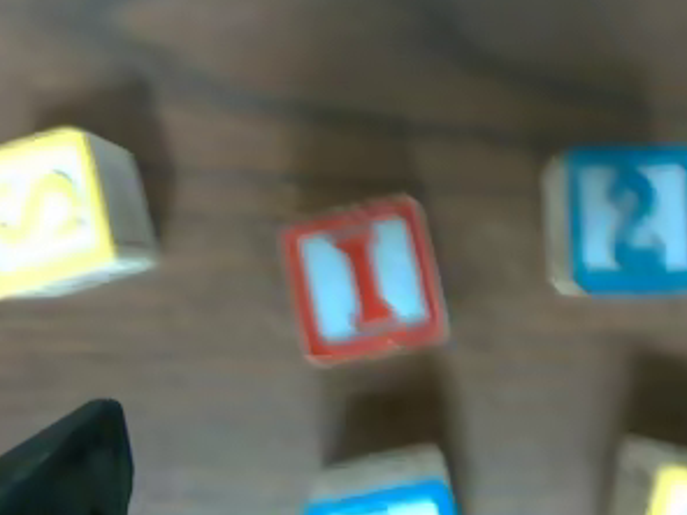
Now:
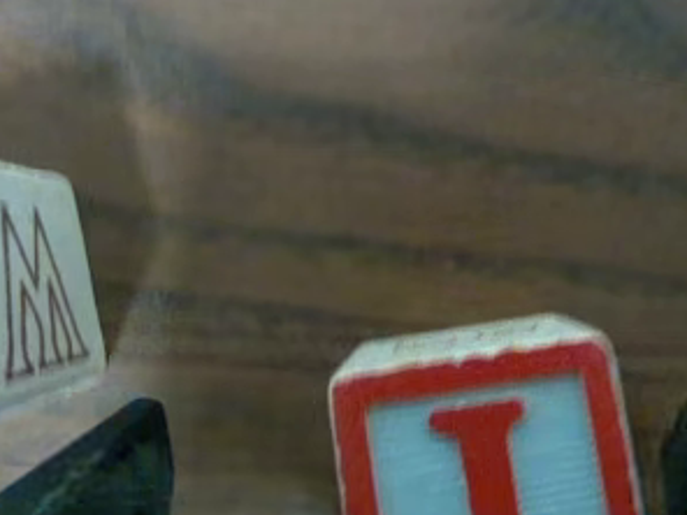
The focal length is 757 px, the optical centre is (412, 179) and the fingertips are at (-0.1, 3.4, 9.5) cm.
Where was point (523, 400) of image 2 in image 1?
[376, 229]
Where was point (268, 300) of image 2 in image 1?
[247, 213]
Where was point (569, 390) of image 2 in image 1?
[399, 223]
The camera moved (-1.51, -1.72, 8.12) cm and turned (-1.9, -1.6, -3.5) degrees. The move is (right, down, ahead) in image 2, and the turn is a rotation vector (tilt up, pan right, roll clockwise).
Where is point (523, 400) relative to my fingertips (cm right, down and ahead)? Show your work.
In image 1: (376, 229)
Lens distortion: small
With the camera's turn undone = (376, 229) rotated by (1.9, 1.6, 3.5) degrees = (395, 202)
Shift in y = 202 - 400 = -198 px
Pixels from centre = 202 - 179 = 23 px
Depth = (focal length · move down - pixels from centre · move ahead) / shift = (757 · (-1.72) - 23 · 8.12) / (-198) = (-1302.04 - 186.76) / (-198) = -1488.8 / (-198) = 7.5 cm
Right of the camera = (x - centre x) · depth / focal length = (523 - 412) · 7.5 / 757 = 1.1 cm
Down from the camera = (y - centre y) · depth / focal length = (400 - 179) · 7.5 / 757 = 2.2 cm
From the fingertips = (right, down, depth) - fingertips = (1.1, 2.2, 7.5) - (-0.1, 3.4, 9.5) = (1.2, -1.2, -2.0) cm
Between the fingers? no
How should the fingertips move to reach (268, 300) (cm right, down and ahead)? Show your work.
In image 1: (247, 213)
Lens distortion: small
With the camera's turn undone = (247, 213) rotated by (1.9, 1.6, 3.5) degrees = (268, 178)
Shift in y = 178 - 300 = -122 px
Pixels from centre = 178 - 179 = -1 px
Depth = (focal length · move down - pixels from centre · move ahead) / shift = (757 · (-1.72) - (-1) · 8.12) / (-122) = (-1302.04 - (-8.12)) / (-122) = -1293.92 / (-122) = 10.6 cm
Right of the camera = (x - centre x) · depth / focal length = (268 - 412) · 10.6 / 757 = -2.0 cm
Down from the camera = (y - centre y) · depth / focal length = (300 - 179) · 10.6 / 757 = 1.7 cm
From the fingertips = (right, down, depth) - fingertips = (-2.0, 1.7, 10.6) - (-0.1, 3.4, 9.5) = (-1.9, -1.7, 1.1) cm
Between the fingers? no
